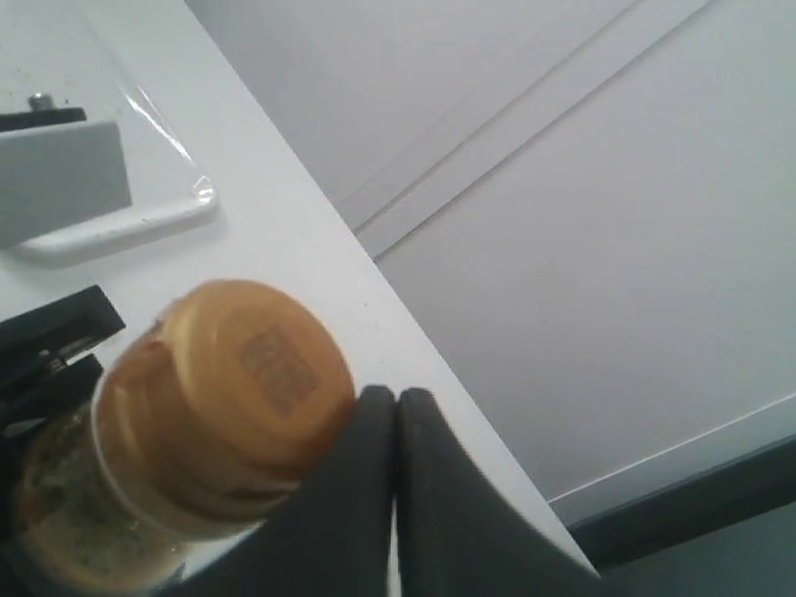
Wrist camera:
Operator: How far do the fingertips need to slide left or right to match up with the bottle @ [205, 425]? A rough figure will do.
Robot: That's 3 centimetres left.
